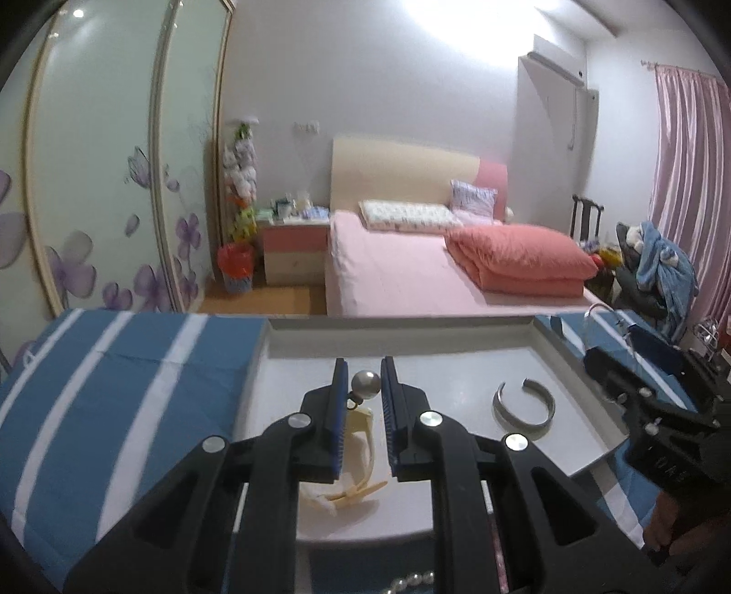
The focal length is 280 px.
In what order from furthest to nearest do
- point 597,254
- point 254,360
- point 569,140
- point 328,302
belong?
point 569,140, point 597,254, point 328,302, point 254,360

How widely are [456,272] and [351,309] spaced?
23.52 inches

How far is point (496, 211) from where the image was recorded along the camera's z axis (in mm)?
2104

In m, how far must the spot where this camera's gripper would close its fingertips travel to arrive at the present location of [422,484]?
0.11

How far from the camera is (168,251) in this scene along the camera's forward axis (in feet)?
3.84

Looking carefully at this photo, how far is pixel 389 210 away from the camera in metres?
1.78

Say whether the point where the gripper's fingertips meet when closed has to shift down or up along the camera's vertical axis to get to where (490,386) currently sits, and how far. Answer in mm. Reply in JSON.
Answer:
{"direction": "down", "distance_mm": 54}

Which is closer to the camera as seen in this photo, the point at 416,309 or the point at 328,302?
the point at 416,309

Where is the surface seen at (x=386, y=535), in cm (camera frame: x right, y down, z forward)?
(1.3, 14.8, 12.8)

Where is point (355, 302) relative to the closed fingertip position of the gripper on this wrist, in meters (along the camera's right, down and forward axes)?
(-0.034, -0.018, 0.855)

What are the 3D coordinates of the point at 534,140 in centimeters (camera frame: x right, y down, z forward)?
(155.7, -145.3, 193.6)

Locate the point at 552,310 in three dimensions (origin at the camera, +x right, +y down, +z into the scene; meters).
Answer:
(0.836, 0.058, 1.055)

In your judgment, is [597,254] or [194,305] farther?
[597,254]

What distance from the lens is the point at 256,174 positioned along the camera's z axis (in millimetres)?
1829

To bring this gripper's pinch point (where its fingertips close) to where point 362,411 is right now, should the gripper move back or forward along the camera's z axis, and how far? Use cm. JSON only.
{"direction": "forward", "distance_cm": 4.7}

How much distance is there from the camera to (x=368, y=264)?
126.5 cm

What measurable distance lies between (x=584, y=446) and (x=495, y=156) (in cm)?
243.2

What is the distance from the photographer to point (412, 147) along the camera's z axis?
6.079 feet

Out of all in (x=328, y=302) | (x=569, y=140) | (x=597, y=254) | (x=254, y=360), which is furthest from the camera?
(x=569, y=140)

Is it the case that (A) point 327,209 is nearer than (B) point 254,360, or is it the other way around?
(B) point 254,360

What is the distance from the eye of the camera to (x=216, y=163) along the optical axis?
166.3 centimetres

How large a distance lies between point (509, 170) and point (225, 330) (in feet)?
8.39

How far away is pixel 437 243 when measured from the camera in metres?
1.61

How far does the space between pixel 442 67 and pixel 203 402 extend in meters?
2.46

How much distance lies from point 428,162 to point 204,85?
1723 millimetres

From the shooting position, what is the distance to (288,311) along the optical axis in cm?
165.3

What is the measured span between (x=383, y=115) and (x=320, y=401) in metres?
2.17
